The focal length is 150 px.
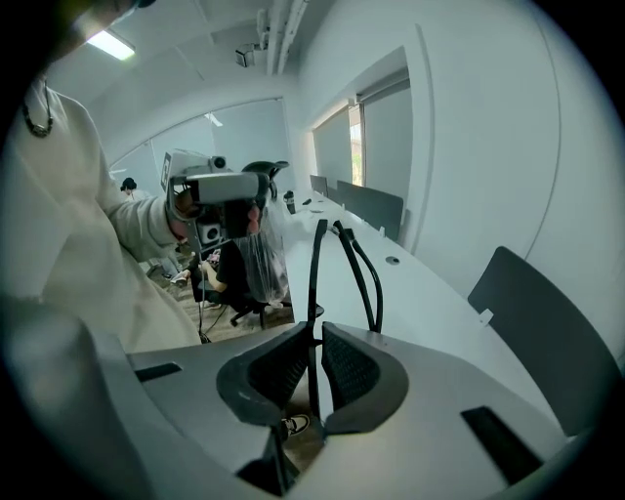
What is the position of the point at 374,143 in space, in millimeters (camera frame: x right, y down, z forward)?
(479, -854, 968)

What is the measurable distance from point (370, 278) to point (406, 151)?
830 mm

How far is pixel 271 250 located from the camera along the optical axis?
0.85 metres

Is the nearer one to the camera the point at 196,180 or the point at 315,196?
the point at 196,180

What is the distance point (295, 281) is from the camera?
61.3 cm

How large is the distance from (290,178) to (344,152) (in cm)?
112.8

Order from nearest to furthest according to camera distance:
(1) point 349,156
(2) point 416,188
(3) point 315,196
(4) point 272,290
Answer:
(2) point 416,188 < (4) point 272,290 < (1) point 349,156 < (3) point 315,196

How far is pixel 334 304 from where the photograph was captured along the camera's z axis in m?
0.49

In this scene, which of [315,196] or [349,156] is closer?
[349,156]

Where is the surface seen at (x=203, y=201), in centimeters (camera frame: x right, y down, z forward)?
(-11.9, -5.2, 13.1)

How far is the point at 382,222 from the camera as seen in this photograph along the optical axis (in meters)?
0.80

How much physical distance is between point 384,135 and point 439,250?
891 mm

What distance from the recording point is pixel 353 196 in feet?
3.51

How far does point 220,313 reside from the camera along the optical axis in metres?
1.37

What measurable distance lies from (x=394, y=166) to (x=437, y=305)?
0.92 metres

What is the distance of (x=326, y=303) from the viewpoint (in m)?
0.50

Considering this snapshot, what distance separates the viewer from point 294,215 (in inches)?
52.20

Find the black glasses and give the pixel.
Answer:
(314, 279)
